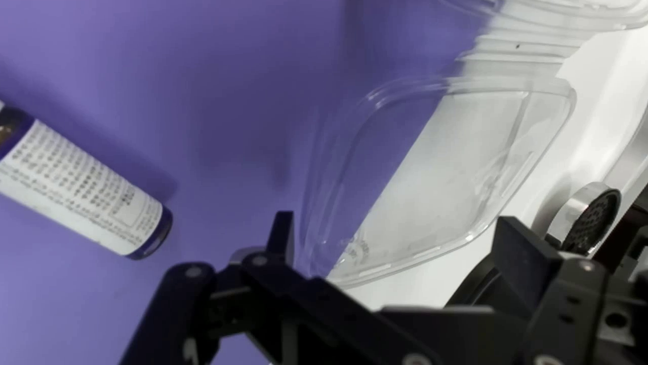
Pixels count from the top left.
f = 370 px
sensor-to-spot at [25, 209] distance: 0.134 m.
the spot at [479, 165] depth: 0.276 m.
deeper object, the spot at [254, 324] vs the spot at [588, 100]: The spot at [588, 100].
the spot at [254, 324]–the spot at [297, 233] distance: 0.094 m.
the spot at [297, 233] depth: 0.209 m.
distance from camera to the spot at [569, 212]: 0.331 m.
